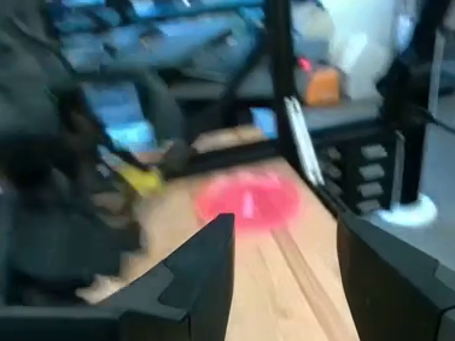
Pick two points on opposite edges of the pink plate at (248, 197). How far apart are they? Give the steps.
Physical size ≈ 16.4 cm
Edges: (196, 201), (299, 201)
Apparent size = 299 - 196 = 103 px
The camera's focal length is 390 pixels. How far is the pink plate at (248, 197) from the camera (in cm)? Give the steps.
Depth = focal length × physical size / apparent size = 390 × 16.4 / 103 = 62.1 cm
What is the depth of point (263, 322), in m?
0.41
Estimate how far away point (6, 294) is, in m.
0.22
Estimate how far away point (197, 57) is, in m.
1.11
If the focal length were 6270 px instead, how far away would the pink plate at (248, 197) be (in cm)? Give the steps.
Depth = focal length × physical size / apparent size = 6270 × 16.4 / 103 = 998.3 cm
